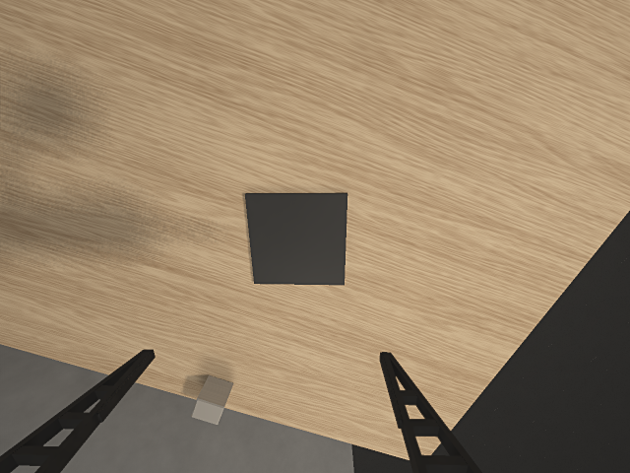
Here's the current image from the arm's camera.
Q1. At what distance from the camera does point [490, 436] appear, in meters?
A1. Depth: 1.314 m.

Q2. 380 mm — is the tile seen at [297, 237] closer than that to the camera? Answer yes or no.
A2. yes

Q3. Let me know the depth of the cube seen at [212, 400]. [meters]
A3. About 0.285 m.

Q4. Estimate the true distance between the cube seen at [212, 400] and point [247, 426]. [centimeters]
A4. Close to 35.4 cm.

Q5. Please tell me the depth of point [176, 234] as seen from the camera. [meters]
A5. Somewhere near 0.249 m.

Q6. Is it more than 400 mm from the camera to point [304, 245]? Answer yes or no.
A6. no

